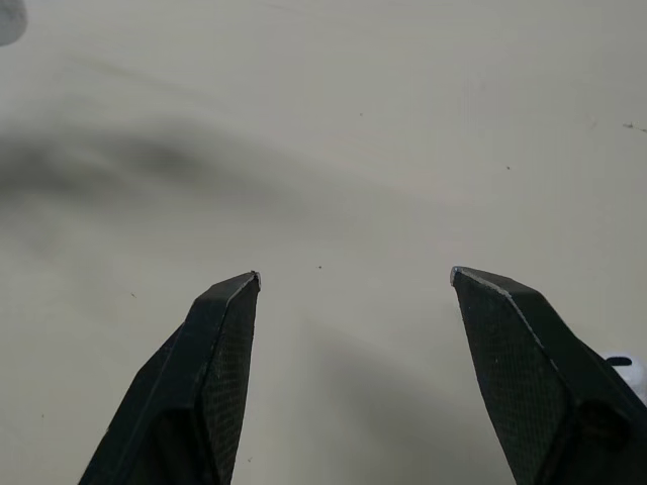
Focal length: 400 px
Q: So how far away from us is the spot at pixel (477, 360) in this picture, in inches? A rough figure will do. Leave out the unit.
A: 4
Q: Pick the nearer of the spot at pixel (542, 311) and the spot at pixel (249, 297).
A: spot at pixel (542, 311)
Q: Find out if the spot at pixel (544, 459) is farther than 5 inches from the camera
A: No
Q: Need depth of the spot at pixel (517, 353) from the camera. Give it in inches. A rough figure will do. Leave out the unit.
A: 3
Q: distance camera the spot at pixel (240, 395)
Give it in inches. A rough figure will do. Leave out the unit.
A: 3
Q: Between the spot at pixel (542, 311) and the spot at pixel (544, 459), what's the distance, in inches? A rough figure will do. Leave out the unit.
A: 1
